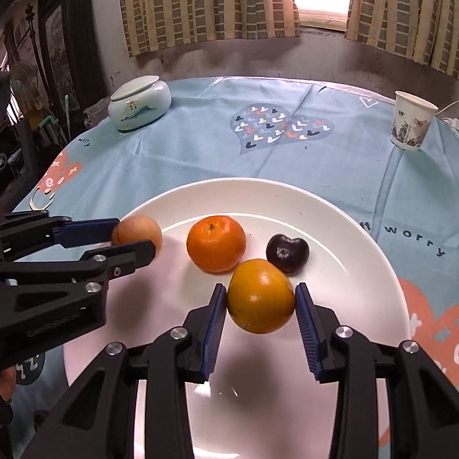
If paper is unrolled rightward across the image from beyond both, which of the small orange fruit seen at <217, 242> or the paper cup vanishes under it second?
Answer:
the paper cup
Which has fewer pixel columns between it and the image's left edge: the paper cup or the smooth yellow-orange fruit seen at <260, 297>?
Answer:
the smooth yellow-orange fruit
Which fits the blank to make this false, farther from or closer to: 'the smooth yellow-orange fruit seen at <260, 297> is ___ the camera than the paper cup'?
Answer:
farther from
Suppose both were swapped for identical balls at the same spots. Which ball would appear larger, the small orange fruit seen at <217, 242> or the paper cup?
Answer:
the small orange fruit
